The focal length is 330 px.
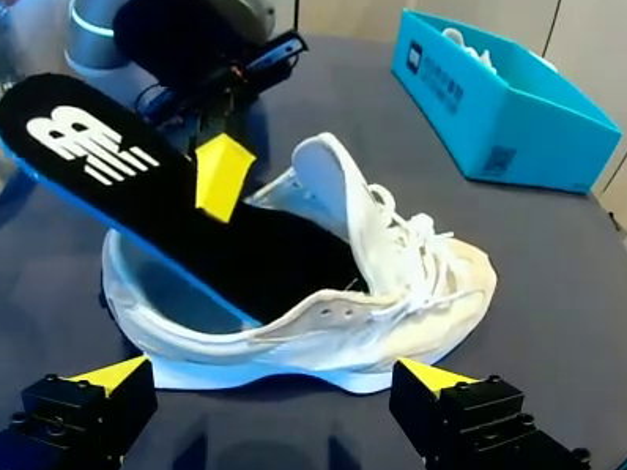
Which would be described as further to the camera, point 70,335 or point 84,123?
point 70,335

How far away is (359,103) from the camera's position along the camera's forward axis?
504mm

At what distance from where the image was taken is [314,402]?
0.22 meters

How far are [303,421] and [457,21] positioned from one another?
6.370 ft

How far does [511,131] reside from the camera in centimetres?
34.7

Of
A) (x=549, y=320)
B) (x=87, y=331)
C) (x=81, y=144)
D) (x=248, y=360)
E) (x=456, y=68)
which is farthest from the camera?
(x=456, y=68)

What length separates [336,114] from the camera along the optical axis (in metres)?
0.47

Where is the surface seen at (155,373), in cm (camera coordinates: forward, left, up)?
(20.0, 10.9, -9.8)

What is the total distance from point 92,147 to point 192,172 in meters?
0.05

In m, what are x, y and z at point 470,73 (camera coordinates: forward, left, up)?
(0.364, -0.211, 0.210)

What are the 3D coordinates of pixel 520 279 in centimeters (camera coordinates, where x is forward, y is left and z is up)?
(31.0, -22.8, -4.7)

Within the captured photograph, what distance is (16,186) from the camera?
31.6cm

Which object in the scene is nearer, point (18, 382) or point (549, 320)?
point (18, 382)

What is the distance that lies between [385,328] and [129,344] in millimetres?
191

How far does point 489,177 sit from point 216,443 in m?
0.43

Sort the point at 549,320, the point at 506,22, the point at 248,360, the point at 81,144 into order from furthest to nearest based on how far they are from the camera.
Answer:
the point at 506,22 → the point at 549,320 → the point at 248,360 → the point at 81,144

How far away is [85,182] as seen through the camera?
102 mm

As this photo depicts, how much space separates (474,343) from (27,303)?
0.42m

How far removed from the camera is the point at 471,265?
9.02 inches

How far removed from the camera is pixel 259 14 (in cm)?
23.0

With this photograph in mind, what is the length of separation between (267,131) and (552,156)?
0.41 meters

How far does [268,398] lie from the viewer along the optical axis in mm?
214

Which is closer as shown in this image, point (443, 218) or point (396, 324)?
point (396, 324)
